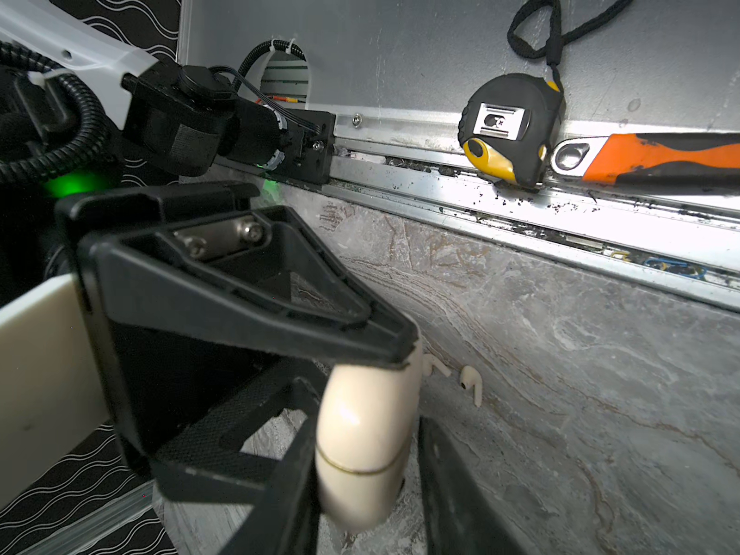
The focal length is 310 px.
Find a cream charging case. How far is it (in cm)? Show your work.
Pixel: (366, 447)
Opposite edges: (342, 527), (378, 367)
Apparent size = √((378 - 342)² + (527 - 367)²) = 164 px
Physical size ≈ 3.8 cm
Distance from the camera = focal length × physical size / apparent size = 310 × 3.8 / 164 = 7.2 cm
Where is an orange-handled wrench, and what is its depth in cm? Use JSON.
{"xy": [707, 158], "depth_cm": 16.2}
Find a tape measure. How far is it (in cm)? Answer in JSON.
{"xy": [509, 130], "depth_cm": 20.0}
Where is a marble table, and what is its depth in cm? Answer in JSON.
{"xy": [611, 384], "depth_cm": 20.7}
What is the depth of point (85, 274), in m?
0.086
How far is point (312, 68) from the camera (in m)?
0.348
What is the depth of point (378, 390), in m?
0.072
